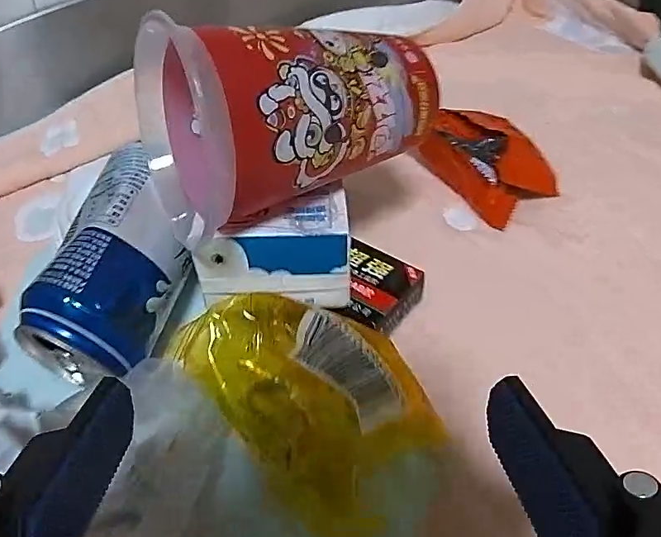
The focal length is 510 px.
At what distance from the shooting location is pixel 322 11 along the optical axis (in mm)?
483

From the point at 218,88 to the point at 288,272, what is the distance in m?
0.084

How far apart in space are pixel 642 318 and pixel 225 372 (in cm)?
20.7

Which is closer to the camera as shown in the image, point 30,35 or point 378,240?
point 378,240

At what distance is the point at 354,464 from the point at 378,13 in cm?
44.8

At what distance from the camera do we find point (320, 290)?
0.214 metres

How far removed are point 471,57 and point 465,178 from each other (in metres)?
0.242

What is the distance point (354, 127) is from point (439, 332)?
0.349 ft

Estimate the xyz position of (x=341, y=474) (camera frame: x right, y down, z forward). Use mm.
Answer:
(4, 70, 162)

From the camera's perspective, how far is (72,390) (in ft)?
0.720

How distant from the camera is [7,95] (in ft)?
1.209

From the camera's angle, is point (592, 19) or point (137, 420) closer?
point (137, 420)

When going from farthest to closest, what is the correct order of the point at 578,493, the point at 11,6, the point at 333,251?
the point at 11,6 > the point at 333,251 > the point at 578,493

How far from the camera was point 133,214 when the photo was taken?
207 millimetres

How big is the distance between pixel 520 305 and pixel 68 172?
34.1 cm

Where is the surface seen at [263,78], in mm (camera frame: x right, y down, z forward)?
(-22, -62, 158)

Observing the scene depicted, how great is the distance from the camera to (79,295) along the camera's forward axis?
0.184 meters

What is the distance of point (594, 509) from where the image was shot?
67 millimetres

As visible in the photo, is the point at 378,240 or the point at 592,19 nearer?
the point at 378,240

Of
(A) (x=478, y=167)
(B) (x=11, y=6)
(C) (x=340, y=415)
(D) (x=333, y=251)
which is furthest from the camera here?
(B) (x=11, y=6)

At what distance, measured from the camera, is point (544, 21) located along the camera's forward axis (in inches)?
21.76

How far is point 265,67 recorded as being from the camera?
159mm

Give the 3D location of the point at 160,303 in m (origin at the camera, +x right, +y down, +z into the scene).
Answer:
(-0.074, 0.016, 0.212)
